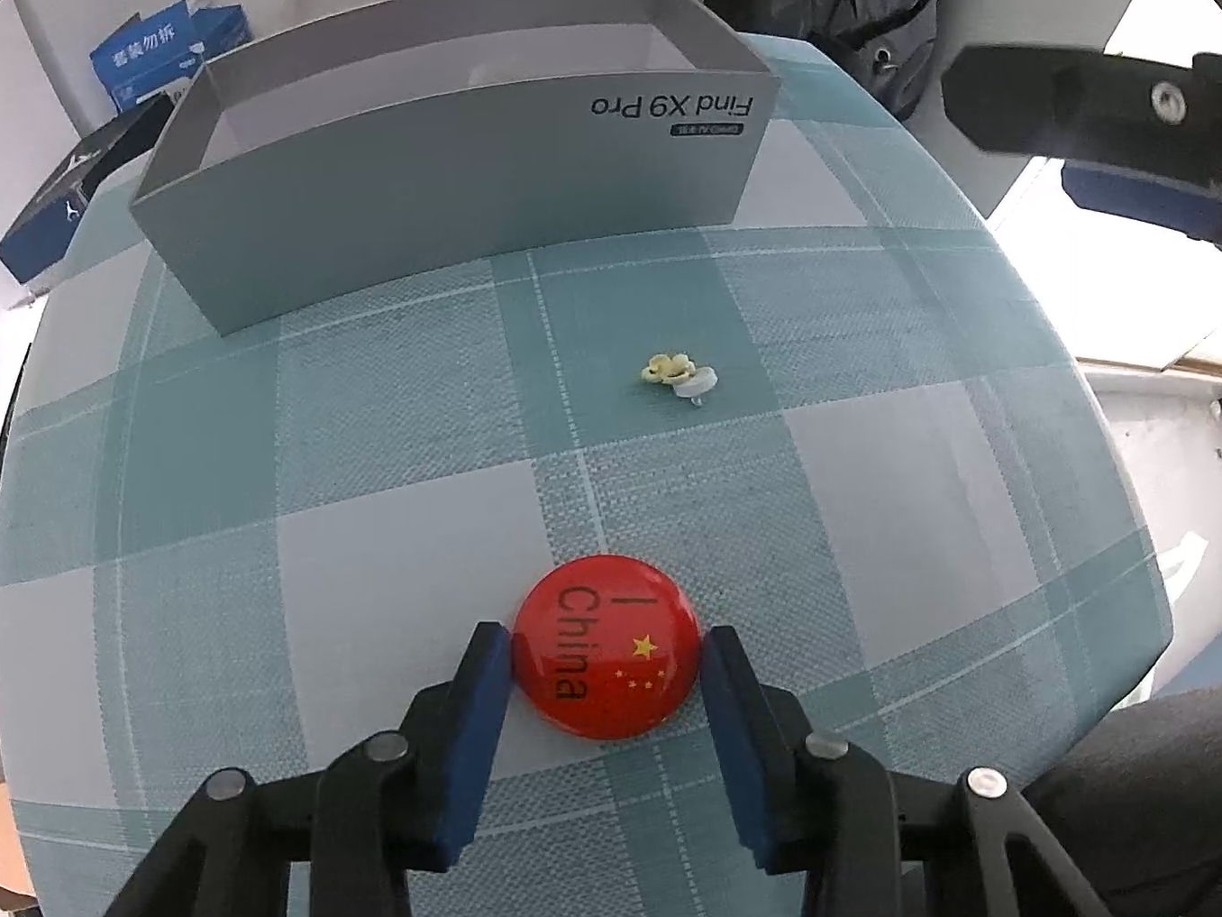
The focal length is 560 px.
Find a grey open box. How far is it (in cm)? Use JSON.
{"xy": [459, 189], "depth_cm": 13.2}
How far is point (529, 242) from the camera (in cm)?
16.1
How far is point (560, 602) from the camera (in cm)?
12.2
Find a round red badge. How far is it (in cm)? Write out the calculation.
Location: (606, 644)
Edges: (605, 554), (605, 740)
Size in pixels = 740 - 554 = 186 px
Physical size ≈ 4.2 cm
Depth = focal length · physical size / size in pixels = 560 · 4.2 / 186 = 12.6 cm
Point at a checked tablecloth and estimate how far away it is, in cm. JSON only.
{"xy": [387, 468], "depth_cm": 13.8}
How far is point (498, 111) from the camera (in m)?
0.111
